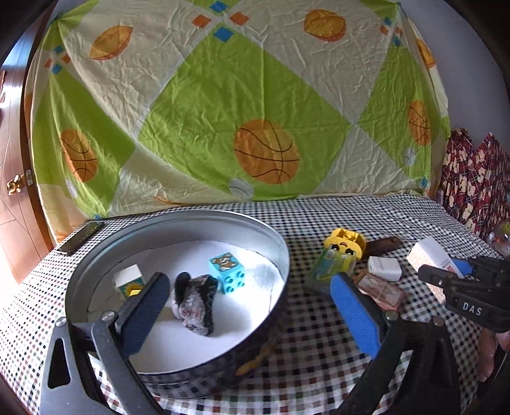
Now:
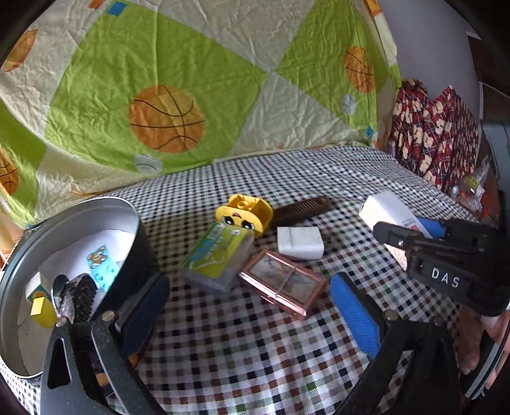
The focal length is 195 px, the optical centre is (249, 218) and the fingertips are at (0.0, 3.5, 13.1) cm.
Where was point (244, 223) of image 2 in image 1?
[347, 251]
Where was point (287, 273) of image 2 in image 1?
[382, 287]
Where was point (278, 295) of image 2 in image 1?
[378, 300]
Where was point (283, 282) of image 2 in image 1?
[380, 292]
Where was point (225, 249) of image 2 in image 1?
[341, 267]
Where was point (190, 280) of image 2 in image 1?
[311, 289]
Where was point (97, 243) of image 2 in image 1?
[204, 250]
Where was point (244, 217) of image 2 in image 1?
[349, 246]
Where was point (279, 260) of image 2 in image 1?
[375, 278]
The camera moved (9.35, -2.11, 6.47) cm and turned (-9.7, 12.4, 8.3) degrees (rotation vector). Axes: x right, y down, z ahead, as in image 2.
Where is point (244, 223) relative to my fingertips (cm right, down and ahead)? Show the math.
In image 1: (347, 251)
Lens distortion: too large to triangulate
Estimated depth ≈ 22.0 cm
Right of the camera = (x - centre x) · depth / focal length = (244 - 249) · 22.0 / 195 = -0.6 cm
Down from the camera = (y - centre y) · depth / focal length = (223 - 218) · 22.0 / 195 = 0.6 cm
Offset = (right, down, depth) - fingertips = (-0.6, 0.6, 22.0) - (0.0, 3.5, 13.1) = (-0.6, -2.9, 8.9) cm
Between the fingers? no
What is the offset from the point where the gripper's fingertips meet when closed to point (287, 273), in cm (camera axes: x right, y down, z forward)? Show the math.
In image 1: (382, 287)
Lens distortion: too large to triangulate
Estimated depth ≈ 16.9 cm
Right of the camera ≈ 3.5 cm
Down from the camera ≈ 5.0 cm
Offset = (right, down, depth) - fingertips = (3.5, 5.0, 16.9) - (0.0, 3.5, 13.1) = (3.5, 1.5, 3.8) cm
Between the fingers? no
